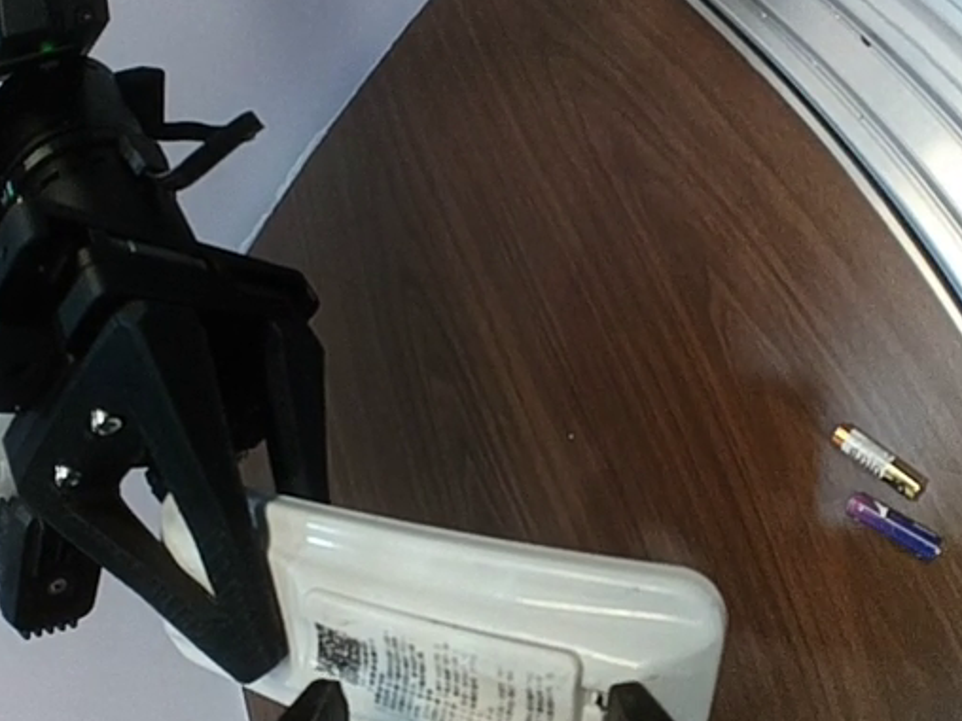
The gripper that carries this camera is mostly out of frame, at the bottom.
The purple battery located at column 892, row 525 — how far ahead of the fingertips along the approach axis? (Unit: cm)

10.5

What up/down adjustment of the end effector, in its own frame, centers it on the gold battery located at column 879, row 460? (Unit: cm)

down by 3.1

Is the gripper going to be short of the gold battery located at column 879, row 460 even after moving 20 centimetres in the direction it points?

No

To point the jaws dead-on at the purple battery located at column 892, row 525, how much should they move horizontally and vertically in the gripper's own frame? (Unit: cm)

right by 16.4 and down by 5.0

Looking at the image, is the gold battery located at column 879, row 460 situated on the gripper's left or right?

right

